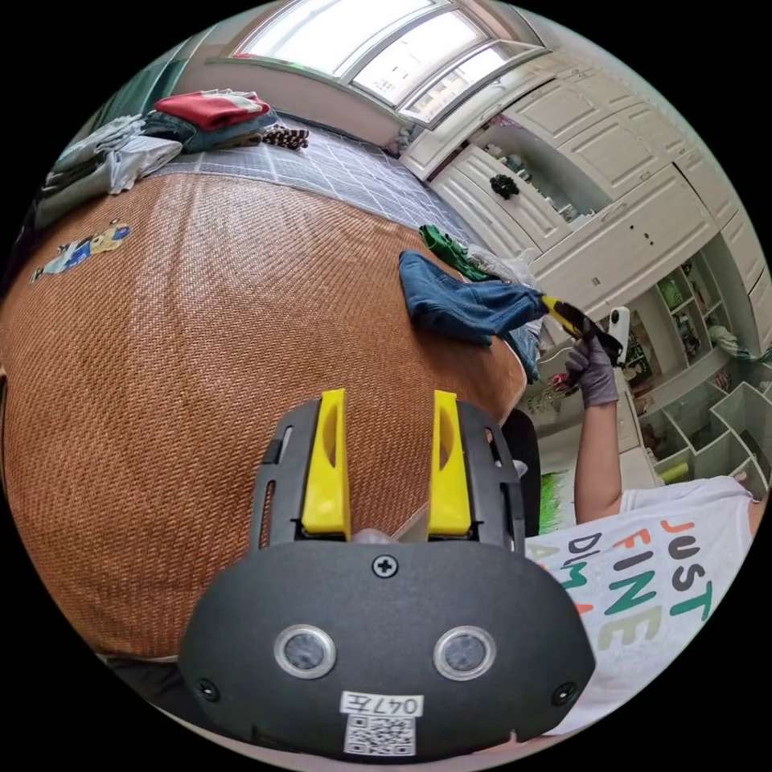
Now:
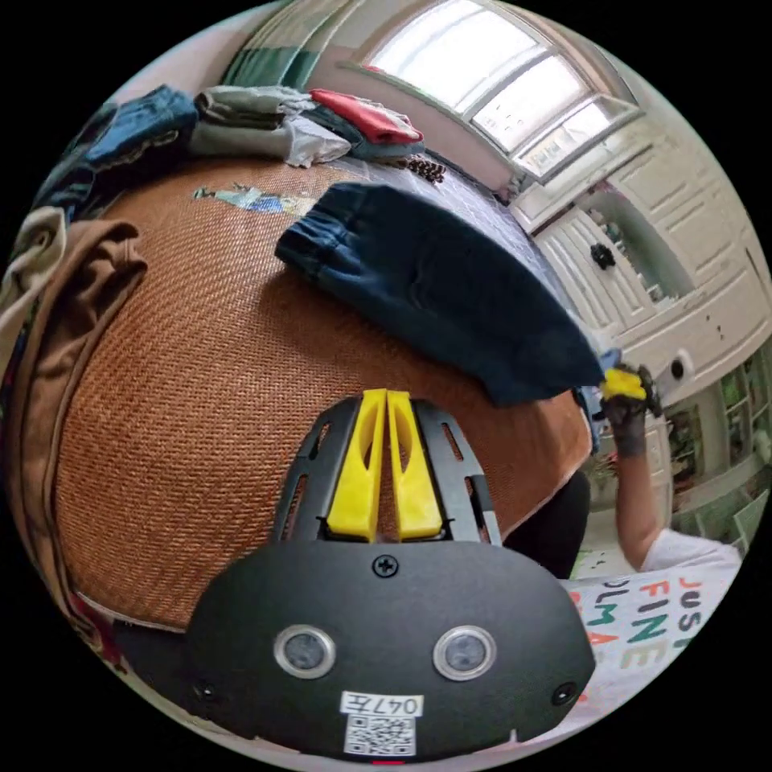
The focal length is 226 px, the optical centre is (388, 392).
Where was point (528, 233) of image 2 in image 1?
[423, 180]
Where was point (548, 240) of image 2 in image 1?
[444, 183]
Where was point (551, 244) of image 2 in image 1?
[448, 186]
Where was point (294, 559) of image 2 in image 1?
on the gripper
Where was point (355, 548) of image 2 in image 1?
on the gripper
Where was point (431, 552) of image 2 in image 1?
on the gripper
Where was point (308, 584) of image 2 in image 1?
on the gripper
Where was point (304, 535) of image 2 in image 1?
on the gripper
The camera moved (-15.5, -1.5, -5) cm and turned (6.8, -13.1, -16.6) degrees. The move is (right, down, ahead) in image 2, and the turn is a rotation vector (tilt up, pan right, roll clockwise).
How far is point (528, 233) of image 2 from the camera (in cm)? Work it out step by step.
Same point in image 1: (423, 180)
Lens distortion: too large to triangulate
Depth ≈ 159.2 cm
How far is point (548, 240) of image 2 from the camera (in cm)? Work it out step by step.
Same point in image 1: (444, 183)
Lens distortion: too large to triangulate
Depth ≈ 148.1 cm
